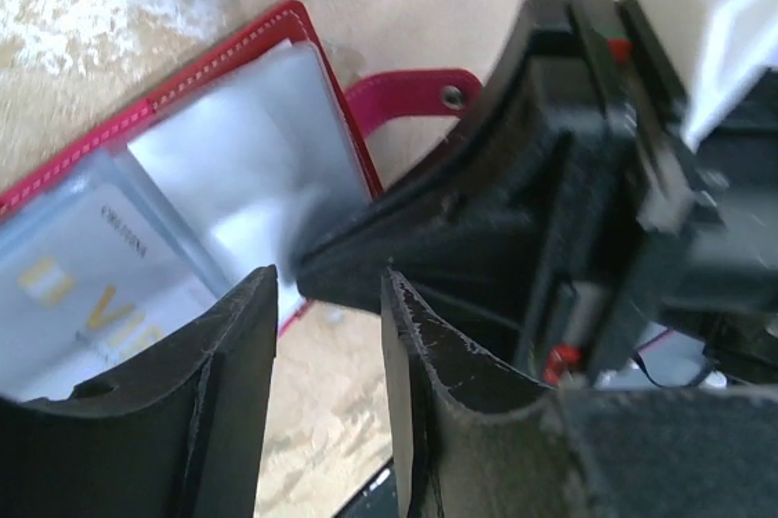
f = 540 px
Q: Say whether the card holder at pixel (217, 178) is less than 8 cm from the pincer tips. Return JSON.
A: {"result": true}
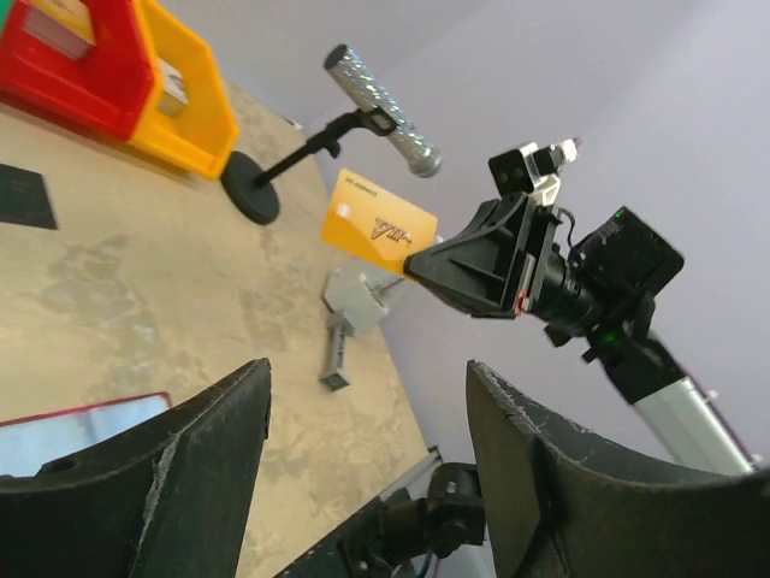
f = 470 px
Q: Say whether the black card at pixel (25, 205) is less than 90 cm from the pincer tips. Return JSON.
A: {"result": true}
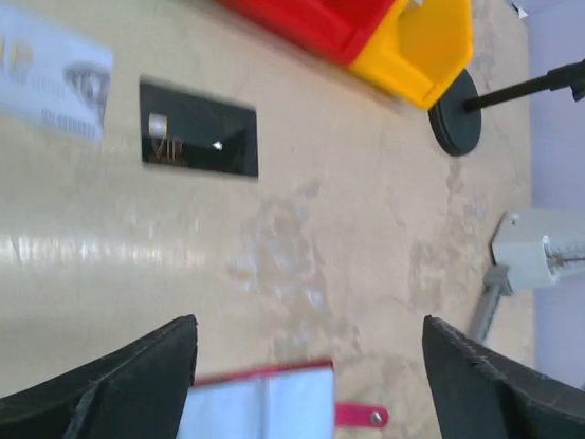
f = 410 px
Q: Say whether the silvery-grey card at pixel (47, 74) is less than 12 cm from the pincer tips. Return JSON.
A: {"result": false}
